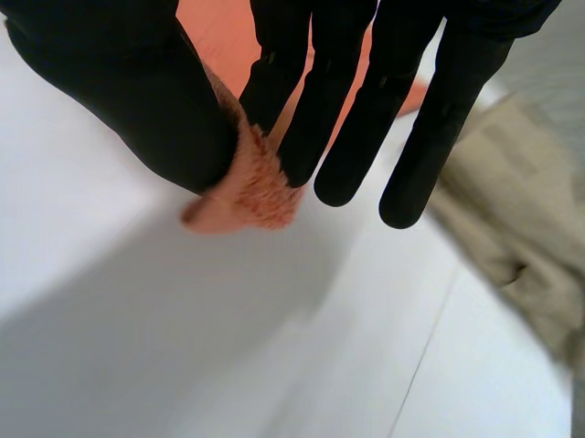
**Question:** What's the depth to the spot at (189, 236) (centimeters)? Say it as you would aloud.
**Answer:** eighteen centimetres

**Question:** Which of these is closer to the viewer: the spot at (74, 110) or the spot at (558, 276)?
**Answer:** the spot at (74, 110)

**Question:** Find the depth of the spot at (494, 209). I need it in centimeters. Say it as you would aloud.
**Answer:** twenty-nine centimetres

